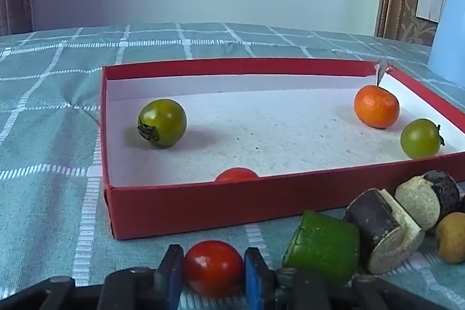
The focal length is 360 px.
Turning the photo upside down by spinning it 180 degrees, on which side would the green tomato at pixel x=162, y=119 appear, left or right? Right
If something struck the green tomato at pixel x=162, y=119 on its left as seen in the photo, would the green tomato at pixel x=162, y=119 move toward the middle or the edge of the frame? The middle
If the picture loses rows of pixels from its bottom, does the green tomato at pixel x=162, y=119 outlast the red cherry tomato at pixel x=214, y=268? Yes
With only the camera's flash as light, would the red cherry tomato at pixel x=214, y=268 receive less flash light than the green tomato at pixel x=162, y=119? No
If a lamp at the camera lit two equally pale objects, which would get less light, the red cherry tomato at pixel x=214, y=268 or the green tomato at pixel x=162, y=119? The green tomato
